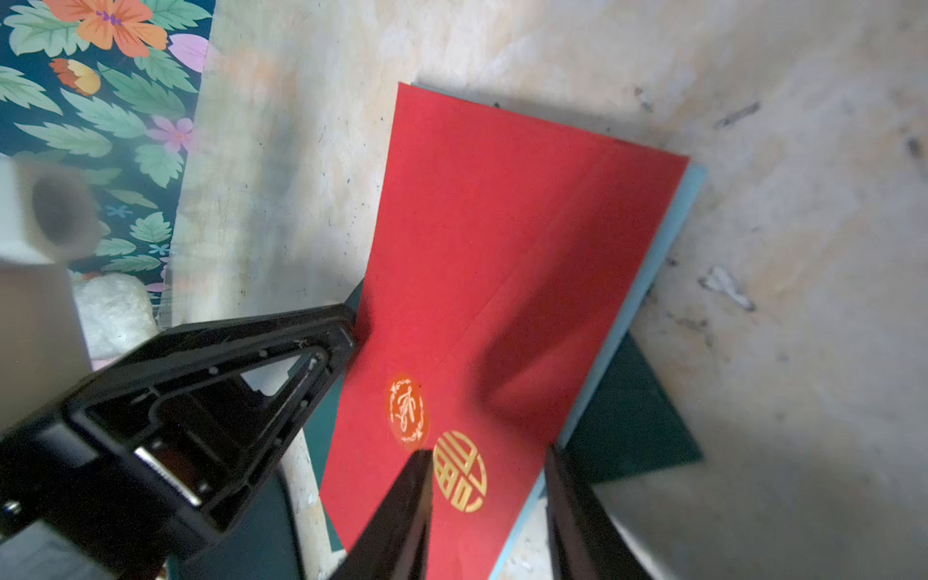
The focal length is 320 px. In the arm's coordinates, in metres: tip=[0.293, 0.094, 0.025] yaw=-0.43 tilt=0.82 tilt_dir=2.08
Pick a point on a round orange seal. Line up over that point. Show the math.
Round orange seal: pixel (406, 410)
Spot straight below the gripper: (498, 454)
Gap right in the picture ≈ -0.048 m
Gap up in the picture ≈ 0.001 m
Picture right, in the arm's axes = (cos(yaw), sin(yaw)) = (cos(-0.43), sin(-0.43)) = (0.909, -0.417)
Picture up, in the arm's axes = (-sin(yaw), cos(yaw)) = (0.417, 0.909)
Move = gap right * picture right + gap up * picture up = -0.048 * (0.909, -0.417) + 0.001 * (0.417, 0.909) = (-0.043, 0.021) m
New position = tip + move = (0.293, 0.094) + (-0.043, 0.021) = (0.250, 0.115) m
Distance to move = sqrt((-0.043)^2 + 0.021^2) = 0.048 m
Lined up already (within 0.02 m)? 0.048 >= 0.02, so no
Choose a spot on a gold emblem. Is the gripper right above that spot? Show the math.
Gold emblem: pixel (460, 473)
Spot straight below the gripper: (498, 454)
Gap right in the picture ≈ -0.017 m
Gap up in the picture ≈ -0.011 m
Picture right, in the arm's axes = (cos(yaw), sin(yaw)) = (cos(-0.43), sin(-0.43)) = (0.909, -0.417)
Picture up, in the arm's axes = (-sin(yaw), cos(yaw)) = (0.417, 0.909)
Move = gap right * picture right + gap up * picture up = -0.017 * (0.909, -0.417) + (-0.011) * (0.417, 0.909) = (-0.020, -0.003) m
New position = tip + move = (0.293, 0.094) + (-0.020, -0.003) = (0.273, 0.091) m
Distance to move = sqrt((-0.020)^2 + (-0.003)^2) = 0.02022 m
Lined up (within 0.02 m)? 0.02022 >= 0.02, so no
